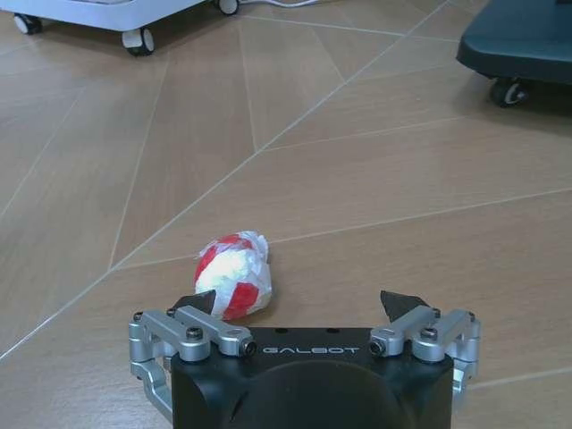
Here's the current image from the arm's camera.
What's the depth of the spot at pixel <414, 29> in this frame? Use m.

Around 0.621 meters

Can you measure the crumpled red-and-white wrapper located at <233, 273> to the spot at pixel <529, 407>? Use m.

Around 0.189 meters

